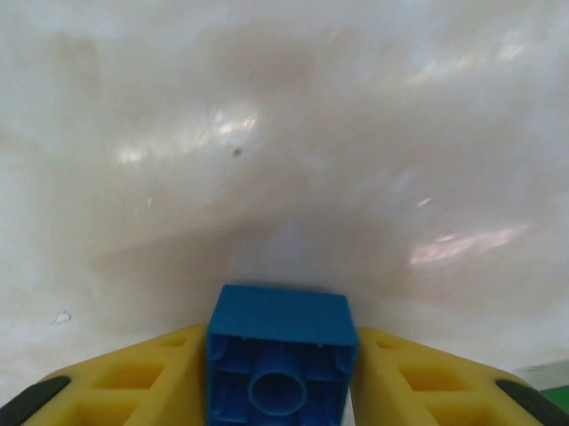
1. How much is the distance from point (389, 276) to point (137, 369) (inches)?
2.5
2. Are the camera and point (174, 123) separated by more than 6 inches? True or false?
false
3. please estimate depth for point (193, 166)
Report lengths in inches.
3.3
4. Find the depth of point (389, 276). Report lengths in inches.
3.6
